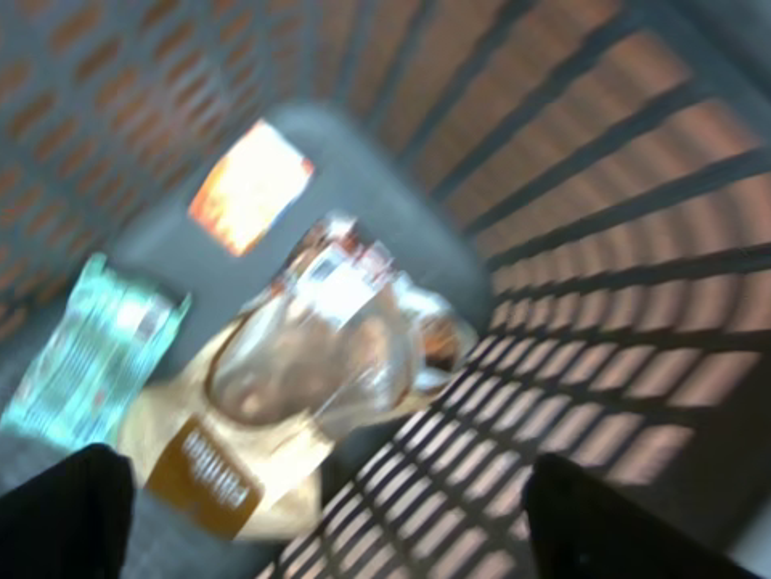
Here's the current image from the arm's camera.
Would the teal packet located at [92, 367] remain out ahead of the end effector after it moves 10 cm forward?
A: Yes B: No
A
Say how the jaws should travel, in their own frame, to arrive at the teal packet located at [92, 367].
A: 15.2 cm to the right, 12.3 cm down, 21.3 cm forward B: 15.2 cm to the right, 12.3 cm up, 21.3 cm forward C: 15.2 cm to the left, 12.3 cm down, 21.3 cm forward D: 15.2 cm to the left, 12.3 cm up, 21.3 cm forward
C
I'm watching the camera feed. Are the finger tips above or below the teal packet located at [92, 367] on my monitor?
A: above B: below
B
